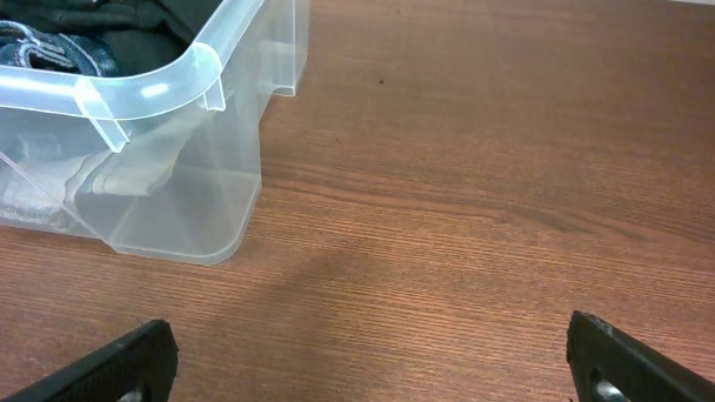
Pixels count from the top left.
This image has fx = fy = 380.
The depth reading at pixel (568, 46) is 433 millimetres.
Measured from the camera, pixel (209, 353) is 202 millimetres away.
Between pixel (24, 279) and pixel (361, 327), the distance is 200 millimetres.
